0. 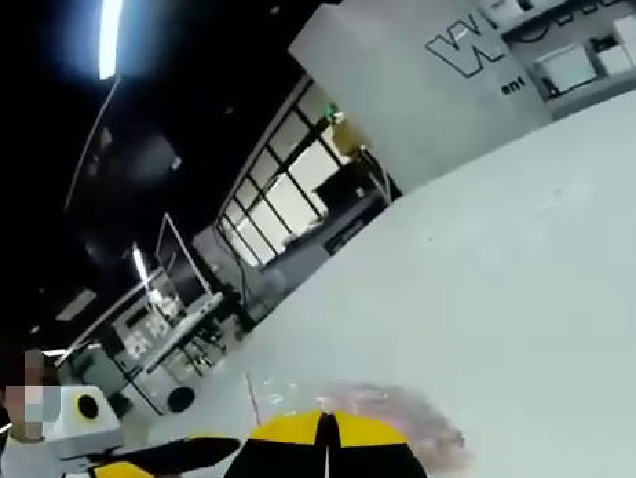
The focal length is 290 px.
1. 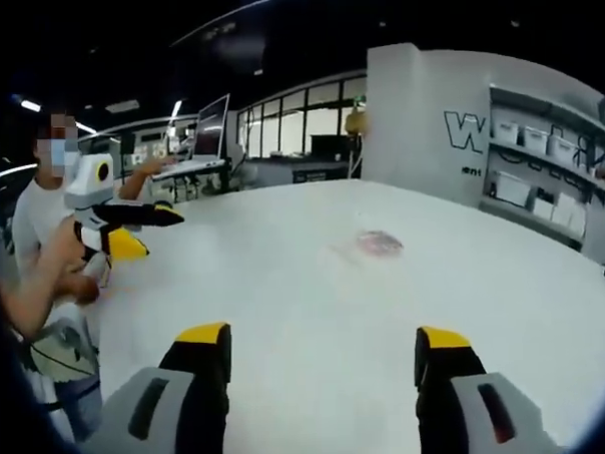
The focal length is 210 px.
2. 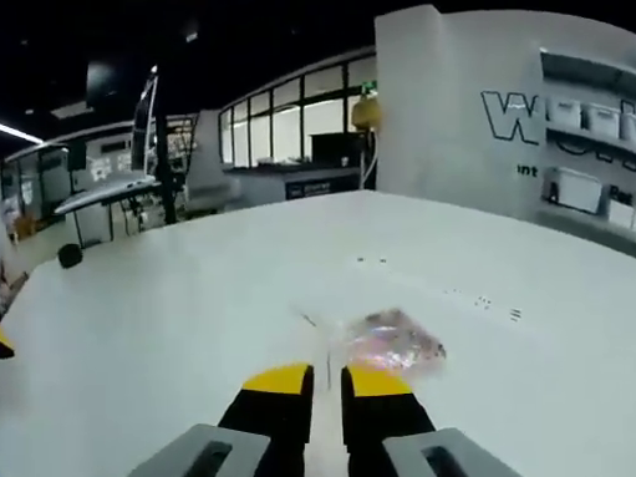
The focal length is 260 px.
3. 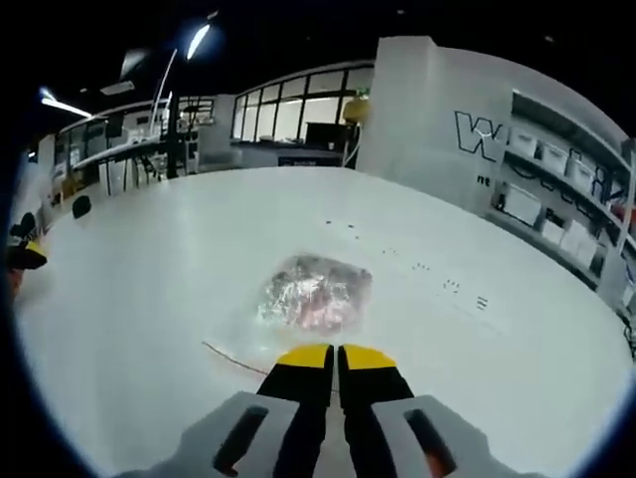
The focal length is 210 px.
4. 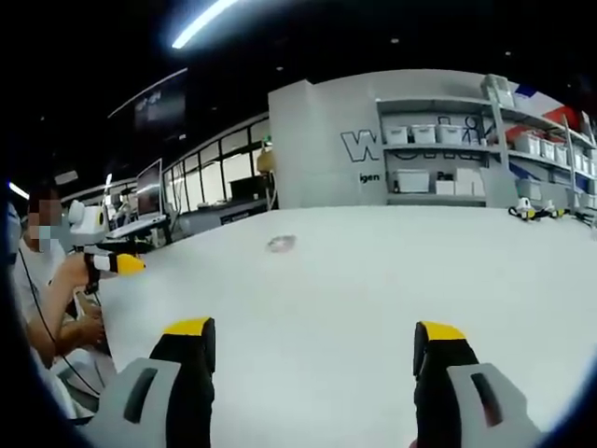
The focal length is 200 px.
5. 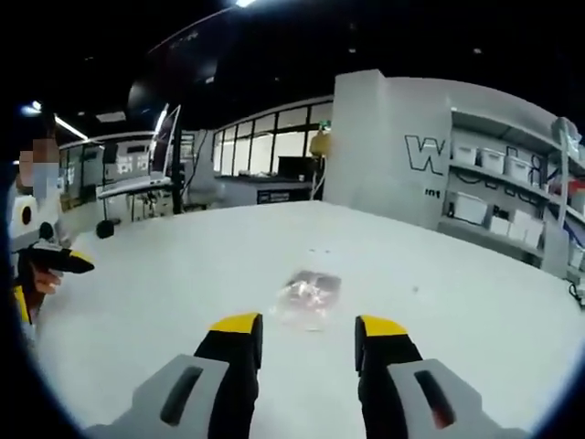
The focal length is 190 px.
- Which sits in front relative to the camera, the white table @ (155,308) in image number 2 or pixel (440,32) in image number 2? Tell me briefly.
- I'd say the white table @ (155,308) in image number 2.
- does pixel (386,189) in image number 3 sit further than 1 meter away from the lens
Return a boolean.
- false
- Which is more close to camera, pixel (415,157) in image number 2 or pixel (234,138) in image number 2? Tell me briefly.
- Pixel (415,157) in image number 2 is closest.
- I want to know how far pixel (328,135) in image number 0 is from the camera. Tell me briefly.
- 3.9 meters from the camera.
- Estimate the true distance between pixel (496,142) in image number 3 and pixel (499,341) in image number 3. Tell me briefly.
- It's about 2.5 meters.
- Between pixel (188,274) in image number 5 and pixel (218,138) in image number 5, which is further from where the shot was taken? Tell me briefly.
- My answer is pixel (218,138) in image number 5.
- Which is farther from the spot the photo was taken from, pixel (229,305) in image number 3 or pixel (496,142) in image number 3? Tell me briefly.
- Pixel (496,142) in image number 3 is further.
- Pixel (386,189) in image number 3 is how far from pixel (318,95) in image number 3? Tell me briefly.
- That's roughly 3.9 meters.
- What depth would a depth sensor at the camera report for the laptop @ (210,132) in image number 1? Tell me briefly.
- It's 0.7 meters away.
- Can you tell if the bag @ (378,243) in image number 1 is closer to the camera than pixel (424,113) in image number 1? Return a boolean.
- true
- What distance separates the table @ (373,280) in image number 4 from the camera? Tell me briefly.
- It's roughly 0.3 meters from the lens.
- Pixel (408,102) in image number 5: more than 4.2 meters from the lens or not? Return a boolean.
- false
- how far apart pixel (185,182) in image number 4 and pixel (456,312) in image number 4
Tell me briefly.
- I get 6.3 meters.
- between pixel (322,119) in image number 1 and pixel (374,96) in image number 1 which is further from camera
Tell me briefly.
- Farther: pixel (322,119) in image number 1
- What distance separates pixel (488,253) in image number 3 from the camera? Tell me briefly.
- That's 0.3 meters.
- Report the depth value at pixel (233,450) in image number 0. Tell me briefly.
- The depth is 0.2 meters.
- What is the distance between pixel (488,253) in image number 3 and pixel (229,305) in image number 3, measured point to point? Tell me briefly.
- My estimate is 0.4 meters.
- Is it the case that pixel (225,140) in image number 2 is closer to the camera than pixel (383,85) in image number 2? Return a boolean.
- false
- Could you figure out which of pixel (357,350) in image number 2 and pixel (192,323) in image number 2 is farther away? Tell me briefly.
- Pixel (192,323) in image number 2 is the more distant one.
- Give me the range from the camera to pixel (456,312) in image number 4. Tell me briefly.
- Around 0.2 meters.
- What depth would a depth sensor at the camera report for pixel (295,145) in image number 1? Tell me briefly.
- Looks like 4.7 meters.
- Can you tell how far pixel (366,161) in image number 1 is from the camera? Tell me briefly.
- 2.7 meters, roughly.
